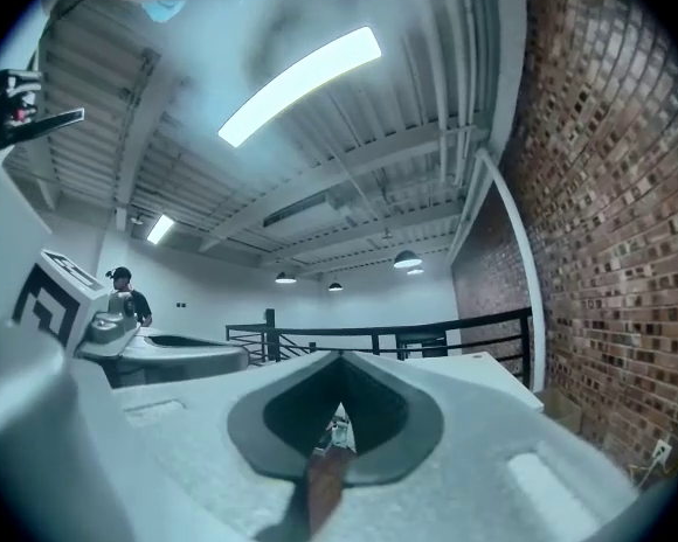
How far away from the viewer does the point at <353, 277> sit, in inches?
266.6 in.
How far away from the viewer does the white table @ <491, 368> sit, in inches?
27.8 in.
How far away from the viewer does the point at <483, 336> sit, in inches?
110.0 in.
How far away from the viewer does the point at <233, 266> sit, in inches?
174.6 in.
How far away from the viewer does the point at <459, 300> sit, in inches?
196.8 in.
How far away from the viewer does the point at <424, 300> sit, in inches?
224.9 in.
